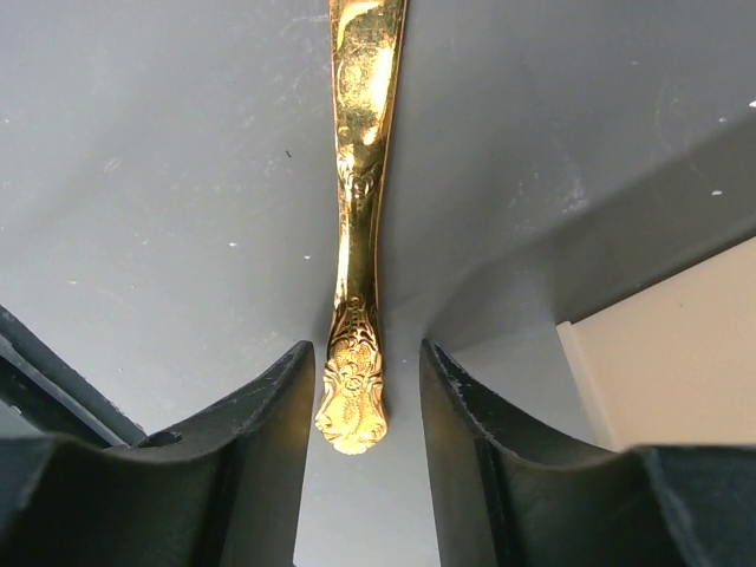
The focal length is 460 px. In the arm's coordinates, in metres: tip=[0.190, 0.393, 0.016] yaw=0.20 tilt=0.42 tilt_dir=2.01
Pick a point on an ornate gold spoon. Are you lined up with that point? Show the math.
Ornate gold spoon: pixel (366, 26)
Going straight down, the gripper lands at: (366, 350)
Gap right in the picture: about 0.000 m
Gap up in the picture: about 0.091 m
Picture right, in the arm's axes = (cos(yaw), sin(yaw)) = (cos(0.20), sin(0.20)) = (0.980, 0.199)
Picture up, in the arm's axes = (-sin(yaw), cos(yaw)) = (-0.199, 0.980)
Move = gap right * picture right + gap up * picture up = 0.000 * (0.980, 0.199) + 0.091 * (-0.199, 0.980) = (-0.018, 0.089) m
Target = tip + move = (0.190, 0.393) + (-0.018, 0.089) = (0.172, 0.482) m
Length of the move = sqrt((-0.018)^2 + 0.089^2) = 0.091 m
Lined up (within 0.02 m)? 0.091 >= 0.02, so no
